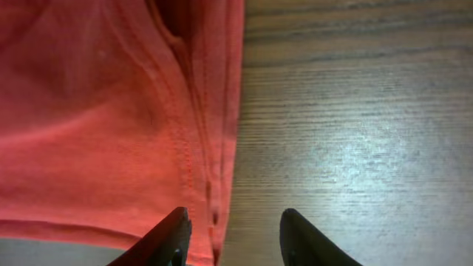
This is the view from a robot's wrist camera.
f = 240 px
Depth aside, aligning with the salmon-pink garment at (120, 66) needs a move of 5.3 centimetres to the left and 5.3 centimetres up.
